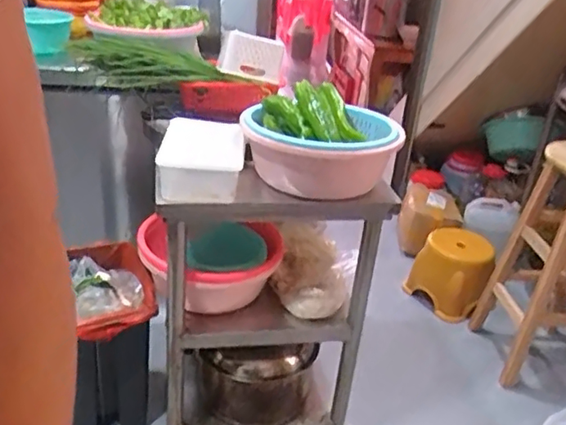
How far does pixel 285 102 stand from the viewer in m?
1.180

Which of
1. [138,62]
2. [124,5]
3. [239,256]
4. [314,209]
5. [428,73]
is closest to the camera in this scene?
[314,209]

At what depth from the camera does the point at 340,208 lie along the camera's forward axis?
1.042 metres

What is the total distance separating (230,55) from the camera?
4.426 ft

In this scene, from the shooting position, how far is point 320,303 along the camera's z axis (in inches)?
50.09

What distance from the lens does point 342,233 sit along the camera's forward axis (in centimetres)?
134.2

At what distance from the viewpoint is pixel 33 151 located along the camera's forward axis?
0.288 meters

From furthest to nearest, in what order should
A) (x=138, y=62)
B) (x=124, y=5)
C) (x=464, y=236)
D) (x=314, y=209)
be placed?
(x=464, y=236)
(x=124, y=5)
(x=138, y=62)
(x=314, y=209)

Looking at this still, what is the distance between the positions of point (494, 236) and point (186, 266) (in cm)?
133.3

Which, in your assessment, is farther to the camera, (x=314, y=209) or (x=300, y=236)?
(x=300, y=236)

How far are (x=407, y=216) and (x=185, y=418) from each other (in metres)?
1.268

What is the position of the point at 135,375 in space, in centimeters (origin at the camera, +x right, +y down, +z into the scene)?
(-36.4, 40.2, 142.5)

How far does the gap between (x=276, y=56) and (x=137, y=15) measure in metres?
0.531

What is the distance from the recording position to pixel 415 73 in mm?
2841

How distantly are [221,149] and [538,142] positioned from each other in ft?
5.269

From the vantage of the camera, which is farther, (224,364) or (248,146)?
(224,364)

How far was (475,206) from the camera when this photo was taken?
2.308m

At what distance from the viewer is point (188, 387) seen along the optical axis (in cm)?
139.2

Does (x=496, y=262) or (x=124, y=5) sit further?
(x=496, y=262)

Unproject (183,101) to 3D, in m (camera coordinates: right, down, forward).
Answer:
(-0.229, -0.255, 1.333)

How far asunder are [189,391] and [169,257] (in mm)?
419

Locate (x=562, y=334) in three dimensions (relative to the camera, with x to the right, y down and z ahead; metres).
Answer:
(0.873, 0.382, 1.808)

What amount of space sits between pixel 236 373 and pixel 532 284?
1079mm
